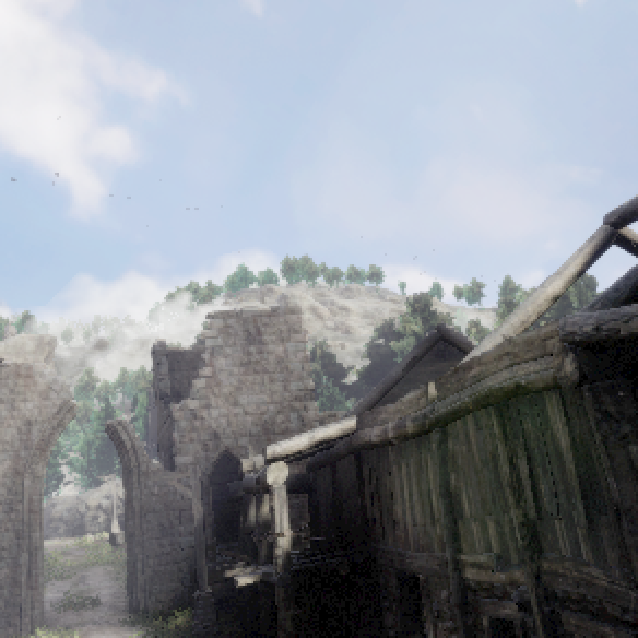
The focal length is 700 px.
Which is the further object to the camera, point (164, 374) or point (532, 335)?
point (164, 374)

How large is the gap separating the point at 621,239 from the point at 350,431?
760cm

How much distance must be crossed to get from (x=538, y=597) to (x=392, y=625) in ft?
20.9

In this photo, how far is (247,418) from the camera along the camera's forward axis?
2906 centimetres

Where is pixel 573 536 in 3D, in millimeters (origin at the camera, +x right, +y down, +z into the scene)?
(3132, 2626, 9431)

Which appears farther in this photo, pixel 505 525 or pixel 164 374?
pixel 164 374

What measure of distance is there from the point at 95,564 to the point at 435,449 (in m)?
32.3

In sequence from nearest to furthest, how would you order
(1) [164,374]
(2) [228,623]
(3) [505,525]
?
(3) [505,525]
(2) [228,623]
(1) [164,374]

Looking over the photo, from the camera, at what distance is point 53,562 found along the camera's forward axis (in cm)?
3967

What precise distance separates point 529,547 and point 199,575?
14350 millimetres

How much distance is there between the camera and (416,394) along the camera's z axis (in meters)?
14.1

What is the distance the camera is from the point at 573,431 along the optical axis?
9.26 meters

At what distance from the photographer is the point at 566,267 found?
1481 cm

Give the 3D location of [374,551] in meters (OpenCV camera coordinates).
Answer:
(1.16, 5.08, 16.70)

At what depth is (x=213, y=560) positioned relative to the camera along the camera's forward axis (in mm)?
27203

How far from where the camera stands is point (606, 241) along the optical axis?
597 inches

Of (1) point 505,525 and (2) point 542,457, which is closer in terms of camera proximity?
(2) point 542,457

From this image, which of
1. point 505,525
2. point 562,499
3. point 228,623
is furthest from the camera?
point 228,623

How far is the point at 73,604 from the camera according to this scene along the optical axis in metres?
27.7

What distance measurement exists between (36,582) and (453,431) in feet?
62.0

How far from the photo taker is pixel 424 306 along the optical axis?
222 feet

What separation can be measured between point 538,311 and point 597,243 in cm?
221

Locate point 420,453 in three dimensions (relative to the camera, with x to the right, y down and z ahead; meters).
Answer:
(1.89, 2.47, 14.13)
